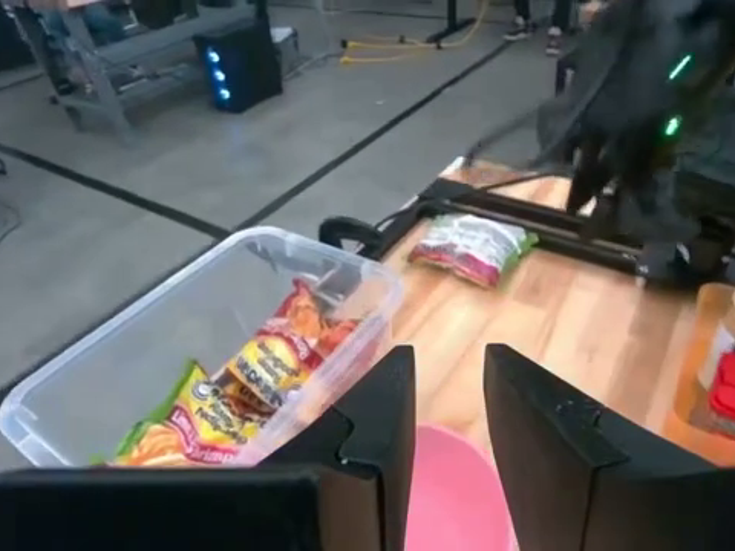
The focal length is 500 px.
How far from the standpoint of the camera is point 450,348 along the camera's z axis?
535 millimetres

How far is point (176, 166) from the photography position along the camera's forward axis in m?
3.093

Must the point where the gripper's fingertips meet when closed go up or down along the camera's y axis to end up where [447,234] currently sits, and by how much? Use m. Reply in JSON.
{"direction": "up", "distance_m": 0.073}

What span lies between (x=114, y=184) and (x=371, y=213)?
1.628 metres

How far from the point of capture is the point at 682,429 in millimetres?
361

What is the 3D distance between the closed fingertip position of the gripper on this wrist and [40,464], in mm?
311

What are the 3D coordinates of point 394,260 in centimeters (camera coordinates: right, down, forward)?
(3.8, -2.0, 66.9)

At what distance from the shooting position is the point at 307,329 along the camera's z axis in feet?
1.455

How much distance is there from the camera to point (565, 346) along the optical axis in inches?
20.23

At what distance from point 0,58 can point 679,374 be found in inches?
222.14

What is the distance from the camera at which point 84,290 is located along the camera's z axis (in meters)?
2.235

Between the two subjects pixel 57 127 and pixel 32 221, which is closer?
pixel 32 221

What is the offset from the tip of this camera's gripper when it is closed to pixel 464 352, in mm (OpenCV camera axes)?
(86, 63, 420)

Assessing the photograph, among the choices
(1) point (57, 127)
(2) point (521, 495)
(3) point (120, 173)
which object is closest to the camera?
(2) point (521, 495)

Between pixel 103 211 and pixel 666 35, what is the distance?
9.706 ft

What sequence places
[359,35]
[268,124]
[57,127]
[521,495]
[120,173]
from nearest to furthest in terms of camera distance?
[521,495] → [120,173] → [268,124] → [57,127] → [359,35]

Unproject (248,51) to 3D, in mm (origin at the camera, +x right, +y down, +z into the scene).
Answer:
(-830, -1588, 3592)

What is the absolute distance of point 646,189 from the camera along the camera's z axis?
0.336 m

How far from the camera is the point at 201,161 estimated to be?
10.209 ft

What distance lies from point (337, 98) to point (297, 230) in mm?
1743

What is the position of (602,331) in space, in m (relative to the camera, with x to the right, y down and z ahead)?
(0.259, 0.061, 0.524)

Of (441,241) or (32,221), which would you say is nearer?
(441,241)

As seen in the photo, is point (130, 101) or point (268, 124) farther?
point (130, 101)

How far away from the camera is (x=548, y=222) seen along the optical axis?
2.212 ft

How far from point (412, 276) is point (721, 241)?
355mm

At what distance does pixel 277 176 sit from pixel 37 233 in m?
1.242

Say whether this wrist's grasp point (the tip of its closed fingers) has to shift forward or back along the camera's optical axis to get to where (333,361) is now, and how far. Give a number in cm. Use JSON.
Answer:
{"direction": "forward", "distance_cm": 22.8}
